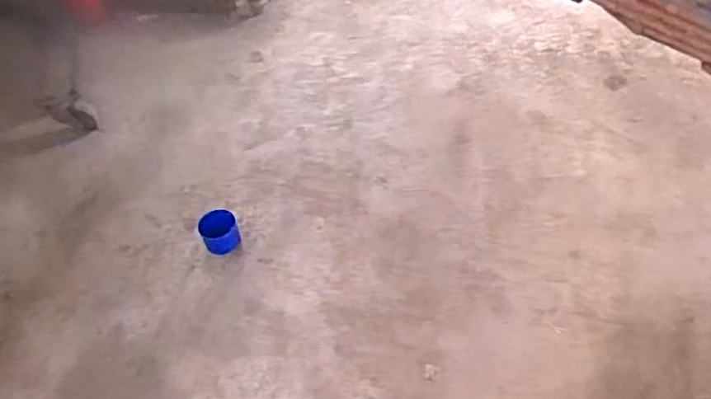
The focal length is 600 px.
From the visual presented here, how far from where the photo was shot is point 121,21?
158.5 centimetres

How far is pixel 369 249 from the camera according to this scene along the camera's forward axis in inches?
40.20

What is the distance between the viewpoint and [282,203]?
110.0 centimetres

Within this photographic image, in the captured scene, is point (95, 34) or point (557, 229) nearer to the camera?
point (557, 229)

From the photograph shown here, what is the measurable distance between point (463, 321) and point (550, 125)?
530 millimetres

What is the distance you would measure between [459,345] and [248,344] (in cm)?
31.8

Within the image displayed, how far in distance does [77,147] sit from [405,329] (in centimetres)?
75.8

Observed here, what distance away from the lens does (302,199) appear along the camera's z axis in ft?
3.617

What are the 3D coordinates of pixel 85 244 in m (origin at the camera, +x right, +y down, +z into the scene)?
(-0.461, 0.077, 1.019)

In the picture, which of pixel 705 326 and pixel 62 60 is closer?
pixel 705 326

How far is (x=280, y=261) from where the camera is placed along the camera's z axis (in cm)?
101.2

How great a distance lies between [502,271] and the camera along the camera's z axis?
0.986 metres

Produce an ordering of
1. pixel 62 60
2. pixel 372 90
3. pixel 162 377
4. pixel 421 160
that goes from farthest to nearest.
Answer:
pixel 62 60, pixel 372 90, pixel 421 160, pixel 162 377

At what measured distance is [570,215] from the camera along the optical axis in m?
1.059

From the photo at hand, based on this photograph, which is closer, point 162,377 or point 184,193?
point 162,377

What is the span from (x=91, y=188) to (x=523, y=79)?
937mm

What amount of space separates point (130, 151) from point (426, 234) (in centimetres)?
61.8

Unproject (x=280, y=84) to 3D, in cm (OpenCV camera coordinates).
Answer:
(-17.4, -26.5, 137.4)

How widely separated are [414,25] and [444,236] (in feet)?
2.446

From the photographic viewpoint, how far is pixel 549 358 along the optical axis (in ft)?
2.859

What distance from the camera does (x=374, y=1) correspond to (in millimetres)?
1674

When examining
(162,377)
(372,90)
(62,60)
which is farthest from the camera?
(62,60)

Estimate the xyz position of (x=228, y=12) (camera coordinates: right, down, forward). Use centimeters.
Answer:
(-33.2, -49.0, 156.7)
